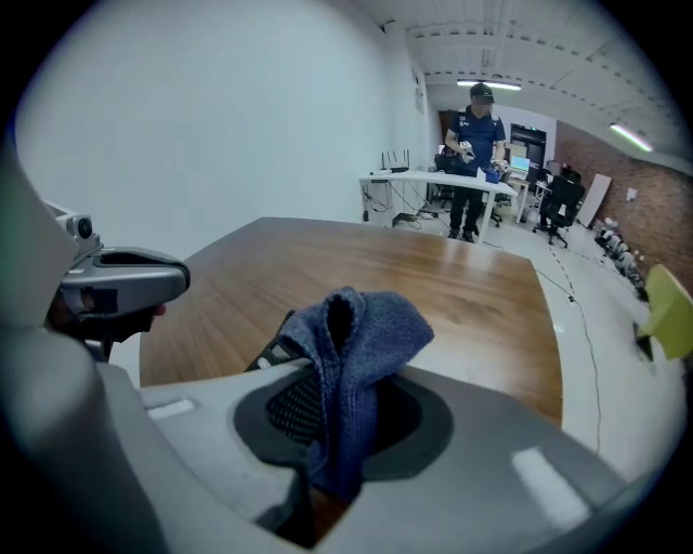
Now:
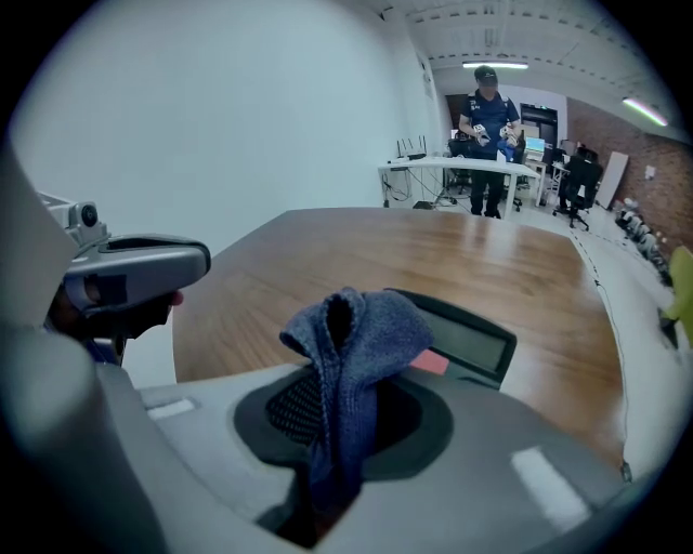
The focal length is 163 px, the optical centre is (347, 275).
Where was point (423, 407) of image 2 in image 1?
on the gripper
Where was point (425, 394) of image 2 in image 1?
on the gripper
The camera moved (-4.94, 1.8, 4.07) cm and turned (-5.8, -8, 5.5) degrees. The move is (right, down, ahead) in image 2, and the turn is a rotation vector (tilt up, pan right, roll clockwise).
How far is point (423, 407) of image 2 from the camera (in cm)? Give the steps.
Match in image 1: it moves with the camera, so can't triangulate
Estimated depth ~ 4.9 cm
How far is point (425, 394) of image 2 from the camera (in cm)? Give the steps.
Match in image 1: it moves with the camera, so can't triangulate
Estimated depth ~ 5.6 cm
